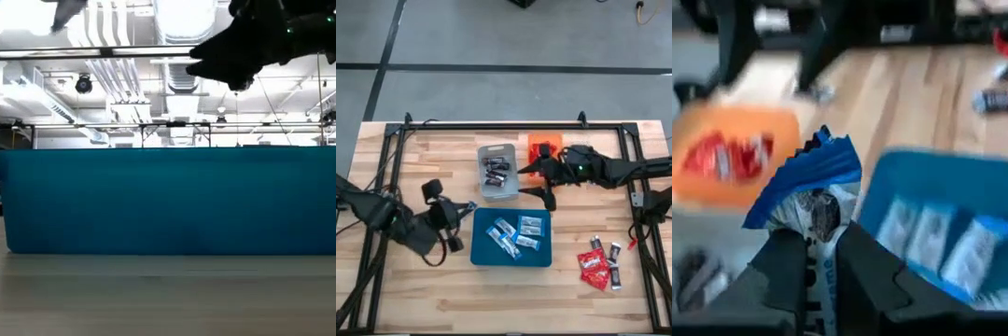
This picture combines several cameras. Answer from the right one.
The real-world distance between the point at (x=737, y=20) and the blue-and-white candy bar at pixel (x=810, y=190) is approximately 21.1 cm.
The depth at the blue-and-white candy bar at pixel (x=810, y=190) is 9.4 cm.
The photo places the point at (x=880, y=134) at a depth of 52.6 cm.
